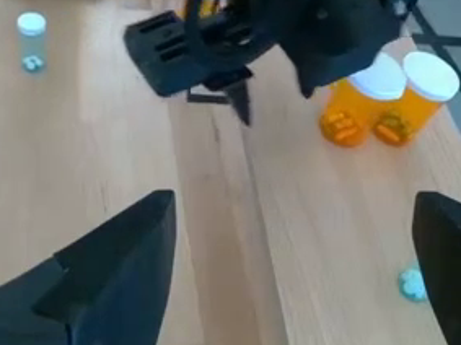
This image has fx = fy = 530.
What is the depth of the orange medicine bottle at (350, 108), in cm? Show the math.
Real size ≈ 7.8 cm
Opposite edges: (325, 137), (393, 59)
Apparent size = √((393 − 325)² + (137 − 59)²) = 103 px
Distance from the camera = focal length × real size ÷ apparent size = 530 × 7.8 ÷ 103 = 40.1 cm
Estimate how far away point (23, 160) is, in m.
0.495
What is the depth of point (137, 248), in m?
0.081
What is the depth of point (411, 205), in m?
0.389
